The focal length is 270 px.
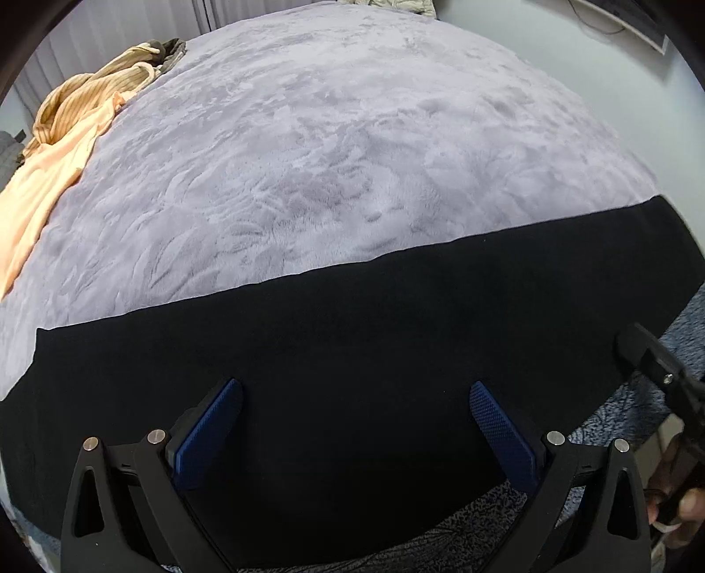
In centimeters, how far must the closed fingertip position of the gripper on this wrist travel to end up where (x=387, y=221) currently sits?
7.7

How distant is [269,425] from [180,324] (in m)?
0.065

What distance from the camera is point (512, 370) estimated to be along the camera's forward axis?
0.327 ft

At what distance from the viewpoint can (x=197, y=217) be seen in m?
0.146

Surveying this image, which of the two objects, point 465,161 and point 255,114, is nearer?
point 465,161

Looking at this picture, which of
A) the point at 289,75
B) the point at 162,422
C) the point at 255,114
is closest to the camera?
the point at 162,422

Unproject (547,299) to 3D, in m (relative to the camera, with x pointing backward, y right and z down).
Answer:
(-0.111, 0.095, 0.000)

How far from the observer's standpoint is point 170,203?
156 mm

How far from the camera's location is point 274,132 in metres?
0.176

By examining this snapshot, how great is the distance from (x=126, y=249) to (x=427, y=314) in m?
0.203

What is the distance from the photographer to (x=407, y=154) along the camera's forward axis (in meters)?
0.150

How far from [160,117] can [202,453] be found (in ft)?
1.294

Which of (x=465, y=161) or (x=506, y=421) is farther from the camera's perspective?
(x=465, y=161)

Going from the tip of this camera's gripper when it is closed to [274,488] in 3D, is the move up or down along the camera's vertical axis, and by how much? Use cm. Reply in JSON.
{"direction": "down", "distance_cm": 3.7}

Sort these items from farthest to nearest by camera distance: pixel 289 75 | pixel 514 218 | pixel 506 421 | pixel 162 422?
pixel 289 75 → pixel 514 218 → pixel 162 422 → pixel 506 421

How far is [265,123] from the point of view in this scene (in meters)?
0.184

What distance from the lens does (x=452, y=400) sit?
9.7 centimetres

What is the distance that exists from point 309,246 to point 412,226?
0.052 meters

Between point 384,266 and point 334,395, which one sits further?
point 384,266

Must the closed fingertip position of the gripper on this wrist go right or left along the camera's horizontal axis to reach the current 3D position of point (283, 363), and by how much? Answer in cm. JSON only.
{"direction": "left", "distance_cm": 2.8}

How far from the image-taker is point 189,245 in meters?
0.137

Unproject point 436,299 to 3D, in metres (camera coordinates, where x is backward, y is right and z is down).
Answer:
(-0.113, 0.035, 0.000)

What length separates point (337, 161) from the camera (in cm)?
15.2

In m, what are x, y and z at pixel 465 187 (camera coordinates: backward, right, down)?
(-0.139, 0.064, -0.065)

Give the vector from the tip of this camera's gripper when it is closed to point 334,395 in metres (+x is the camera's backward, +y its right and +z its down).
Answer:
(0.031, -0.007, 0.001)

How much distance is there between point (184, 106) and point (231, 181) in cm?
22.8

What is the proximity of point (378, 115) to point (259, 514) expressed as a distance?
0.248m
